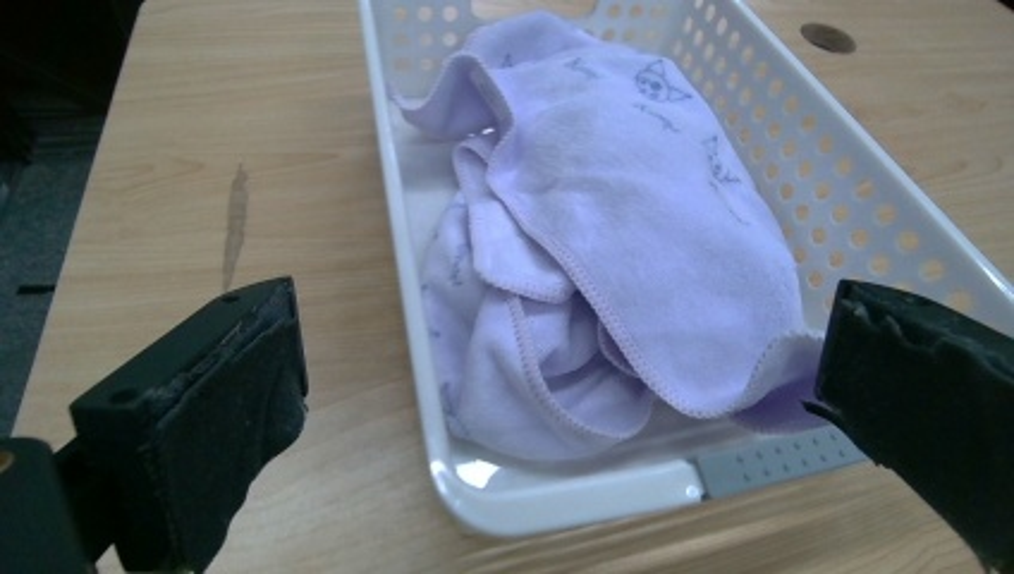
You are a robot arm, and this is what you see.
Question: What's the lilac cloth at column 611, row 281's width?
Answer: Approx. 0.158 meters

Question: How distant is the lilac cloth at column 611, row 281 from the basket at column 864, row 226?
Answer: Approx. 0.124 meters

